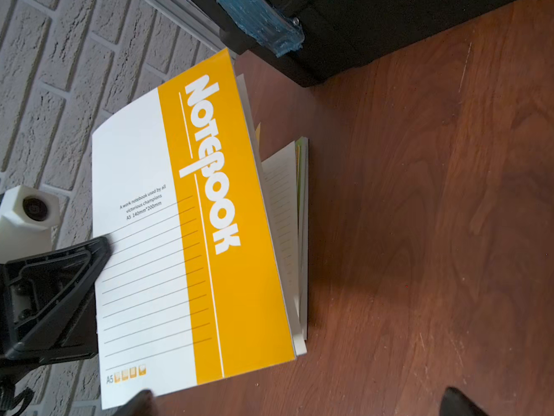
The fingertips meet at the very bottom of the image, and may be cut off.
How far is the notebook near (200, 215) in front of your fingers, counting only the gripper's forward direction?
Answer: Close to 11.5 cm.
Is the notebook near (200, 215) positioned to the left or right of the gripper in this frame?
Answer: Pretty sure it's left.
